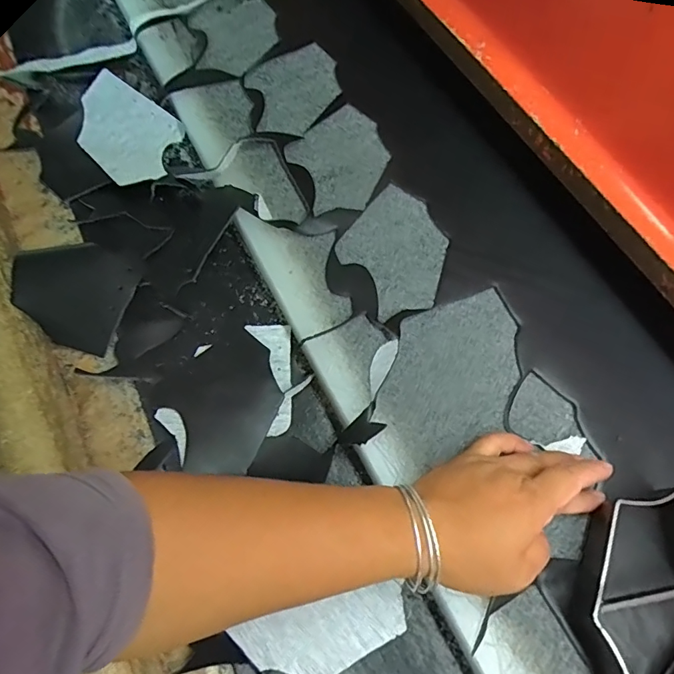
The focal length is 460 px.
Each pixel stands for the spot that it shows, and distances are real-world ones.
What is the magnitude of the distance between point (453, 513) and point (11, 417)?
31.7cm

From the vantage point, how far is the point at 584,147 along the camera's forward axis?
0.389 m

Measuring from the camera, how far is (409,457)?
358 mm

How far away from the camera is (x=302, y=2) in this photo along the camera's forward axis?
54.7 cm

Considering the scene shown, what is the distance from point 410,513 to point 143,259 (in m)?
0.331

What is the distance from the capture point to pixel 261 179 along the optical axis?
45.6 cm

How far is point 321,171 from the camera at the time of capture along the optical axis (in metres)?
0.460

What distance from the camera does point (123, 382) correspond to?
0.385m

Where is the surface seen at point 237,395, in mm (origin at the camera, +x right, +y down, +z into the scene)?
(-86, 50, 397)

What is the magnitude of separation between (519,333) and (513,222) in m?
0.119

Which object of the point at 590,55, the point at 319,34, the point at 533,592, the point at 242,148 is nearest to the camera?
the point at 533,592

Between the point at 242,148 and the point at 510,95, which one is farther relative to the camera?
the point at 242,148

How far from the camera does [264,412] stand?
1.286 ft

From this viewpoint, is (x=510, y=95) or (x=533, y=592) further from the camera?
(x=510, y=95)

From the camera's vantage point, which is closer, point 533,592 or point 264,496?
point 264,496

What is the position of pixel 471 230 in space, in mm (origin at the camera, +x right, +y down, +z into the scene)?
(129, -102, 441)

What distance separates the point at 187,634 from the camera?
237 mm

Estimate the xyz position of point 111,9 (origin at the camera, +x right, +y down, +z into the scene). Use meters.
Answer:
(-0.288, -0.417, 0.588)

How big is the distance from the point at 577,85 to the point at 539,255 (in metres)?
0.142

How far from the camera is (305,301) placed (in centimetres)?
40.6

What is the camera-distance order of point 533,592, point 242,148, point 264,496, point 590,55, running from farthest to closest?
point 242,148, point 590,55, point 533,592, point 264,496

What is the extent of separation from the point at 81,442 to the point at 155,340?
101 millimetres

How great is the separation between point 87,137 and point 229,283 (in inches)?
8.28
